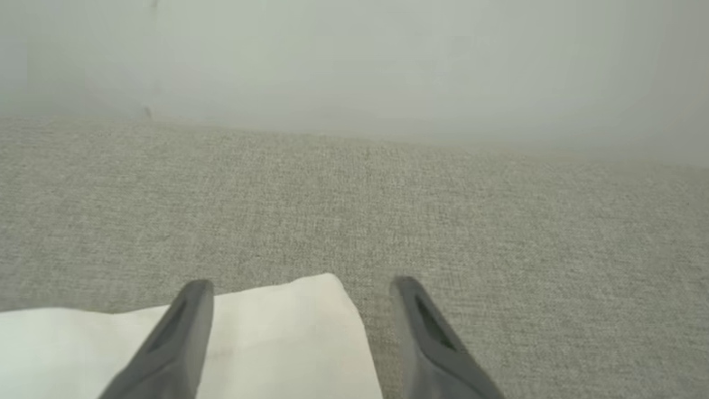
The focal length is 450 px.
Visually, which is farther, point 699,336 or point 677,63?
point 677,63

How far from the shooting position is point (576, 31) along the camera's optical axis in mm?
317

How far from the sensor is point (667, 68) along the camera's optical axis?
33.0cm

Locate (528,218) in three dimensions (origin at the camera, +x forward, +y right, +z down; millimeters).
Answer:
(172, 65, 7)

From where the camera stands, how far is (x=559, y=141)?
0.37 metres

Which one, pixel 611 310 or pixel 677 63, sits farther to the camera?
pixel 677 63

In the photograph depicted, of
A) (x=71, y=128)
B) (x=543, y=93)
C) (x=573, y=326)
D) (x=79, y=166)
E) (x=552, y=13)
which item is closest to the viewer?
(x=573, y=326)

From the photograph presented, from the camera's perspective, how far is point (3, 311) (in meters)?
0.12

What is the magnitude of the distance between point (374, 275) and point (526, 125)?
0.27 meters

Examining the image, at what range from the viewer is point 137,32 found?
0.33 metres

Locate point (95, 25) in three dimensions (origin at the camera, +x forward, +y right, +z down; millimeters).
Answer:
(323, -185, -124)

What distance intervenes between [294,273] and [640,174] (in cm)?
16.1

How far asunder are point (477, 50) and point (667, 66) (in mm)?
129

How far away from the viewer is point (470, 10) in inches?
12.29

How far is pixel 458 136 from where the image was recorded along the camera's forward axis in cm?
37.1

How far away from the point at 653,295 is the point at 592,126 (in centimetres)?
24.4

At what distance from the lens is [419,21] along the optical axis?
31.7 centimetres

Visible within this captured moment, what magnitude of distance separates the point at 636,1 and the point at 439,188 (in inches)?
8.60

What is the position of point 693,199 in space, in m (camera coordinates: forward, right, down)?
(0.193, 0.139, 0.001)

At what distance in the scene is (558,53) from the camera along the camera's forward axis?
0.33m

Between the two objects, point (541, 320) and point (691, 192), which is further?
point (691, 192)

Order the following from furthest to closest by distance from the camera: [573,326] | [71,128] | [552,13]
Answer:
[552,13], [71,128], [573,326]
